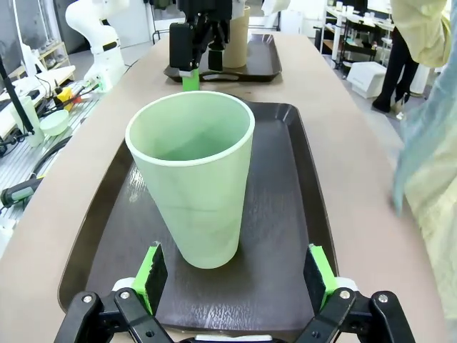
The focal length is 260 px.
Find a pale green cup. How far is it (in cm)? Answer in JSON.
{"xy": [189, 139], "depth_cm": 21.8}
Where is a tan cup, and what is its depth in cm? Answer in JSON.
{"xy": [235, 53], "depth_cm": 59.8}
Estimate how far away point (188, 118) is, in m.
0.21
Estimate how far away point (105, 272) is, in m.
0.26
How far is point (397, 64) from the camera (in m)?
1.80
